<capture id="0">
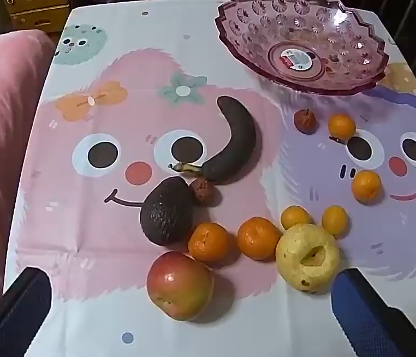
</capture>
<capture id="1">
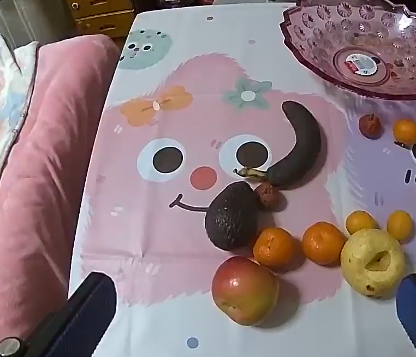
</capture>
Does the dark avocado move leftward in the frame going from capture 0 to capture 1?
No
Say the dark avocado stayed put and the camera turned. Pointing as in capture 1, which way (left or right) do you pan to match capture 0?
Right
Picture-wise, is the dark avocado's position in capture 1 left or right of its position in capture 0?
Right
